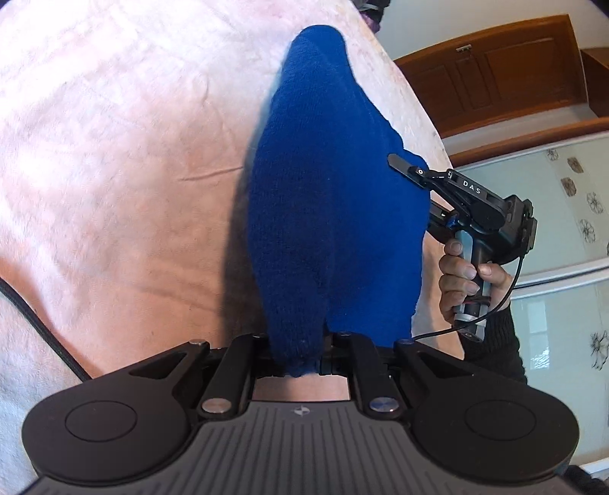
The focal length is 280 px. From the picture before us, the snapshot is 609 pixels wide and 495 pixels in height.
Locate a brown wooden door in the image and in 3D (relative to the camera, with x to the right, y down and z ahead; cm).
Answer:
(495, 72), at (158.1, -145.9, 155.8)

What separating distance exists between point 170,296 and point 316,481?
102mm

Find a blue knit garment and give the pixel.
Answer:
(324, 209)

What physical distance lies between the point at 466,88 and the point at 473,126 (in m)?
0.411

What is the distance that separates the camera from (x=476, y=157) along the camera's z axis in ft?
4.287

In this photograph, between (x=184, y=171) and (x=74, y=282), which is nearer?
(x=74, y=282)

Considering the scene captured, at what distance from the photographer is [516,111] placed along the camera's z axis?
176.3 cm

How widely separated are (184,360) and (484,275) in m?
0.315

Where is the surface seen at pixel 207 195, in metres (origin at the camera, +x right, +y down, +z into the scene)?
(-0.049, -0.030, 0.142)

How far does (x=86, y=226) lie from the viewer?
92mm

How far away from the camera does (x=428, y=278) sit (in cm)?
42.1

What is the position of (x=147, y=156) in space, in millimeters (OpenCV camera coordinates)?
(-73, -46, 117)

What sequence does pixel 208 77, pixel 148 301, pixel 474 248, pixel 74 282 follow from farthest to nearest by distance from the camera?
pixel 474 248 → pixel 208 77 → pixel 148 301 → pixel 74 282

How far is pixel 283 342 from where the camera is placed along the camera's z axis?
106 mm

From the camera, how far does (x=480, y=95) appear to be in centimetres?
179.0

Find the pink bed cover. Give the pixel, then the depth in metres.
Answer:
(114, 152), 0.104 metres

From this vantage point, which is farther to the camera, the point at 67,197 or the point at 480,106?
the point at 480,106

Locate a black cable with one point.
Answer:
[38,316]

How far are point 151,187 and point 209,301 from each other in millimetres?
61

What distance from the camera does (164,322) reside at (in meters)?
0.113

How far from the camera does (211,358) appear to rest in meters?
0.090
